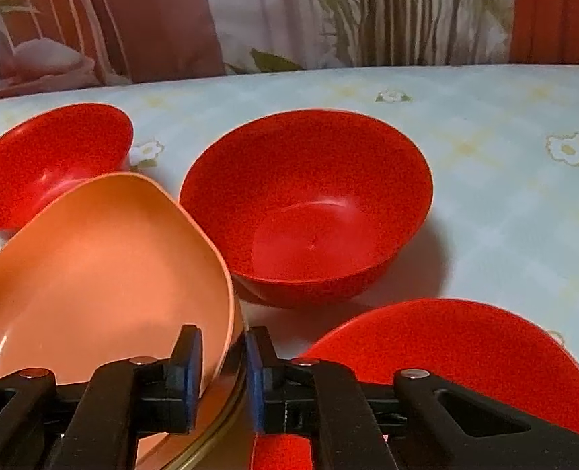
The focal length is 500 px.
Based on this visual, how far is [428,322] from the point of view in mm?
181

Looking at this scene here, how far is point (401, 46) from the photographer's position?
0.453 metres

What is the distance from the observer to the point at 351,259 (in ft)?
0.845

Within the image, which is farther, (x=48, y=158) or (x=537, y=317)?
(x=48, y=158)

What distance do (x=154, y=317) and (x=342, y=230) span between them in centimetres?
12.6

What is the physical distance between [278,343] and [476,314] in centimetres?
9.6

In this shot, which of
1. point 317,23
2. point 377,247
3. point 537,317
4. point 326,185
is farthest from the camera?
point 317,23

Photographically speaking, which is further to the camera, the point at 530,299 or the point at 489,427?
the point at 530,299

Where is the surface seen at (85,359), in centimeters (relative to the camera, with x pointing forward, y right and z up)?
(17.9, -7.8, -4.9)

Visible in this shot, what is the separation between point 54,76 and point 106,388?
1.781 ft

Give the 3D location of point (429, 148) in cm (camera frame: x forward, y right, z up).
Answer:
(32.0, 9.3, 5.6)

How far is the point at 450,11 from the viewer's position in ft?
1.343

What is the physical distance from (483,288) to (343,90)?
20.5 centimetres

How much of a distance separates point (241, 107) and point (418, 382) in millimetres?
321

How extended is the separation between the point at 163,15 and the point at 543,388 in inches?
18.21

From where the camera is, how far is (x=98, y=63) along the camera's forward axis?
1.682ft

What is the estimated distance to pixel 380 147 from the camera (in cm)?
25.9

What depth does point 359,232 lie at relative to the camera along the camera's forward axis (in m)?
0.268

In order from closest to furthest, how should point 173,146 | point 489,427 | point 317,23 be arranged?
point 489,427 → point 173,146 → point 317,23

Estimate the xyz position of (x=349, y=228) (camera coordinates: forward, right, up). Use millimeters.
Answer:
(271, 32, 3)

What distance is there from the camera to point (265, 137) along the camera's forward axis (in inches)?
10.71

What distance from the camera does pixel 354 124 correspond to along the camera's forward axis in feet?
0.874
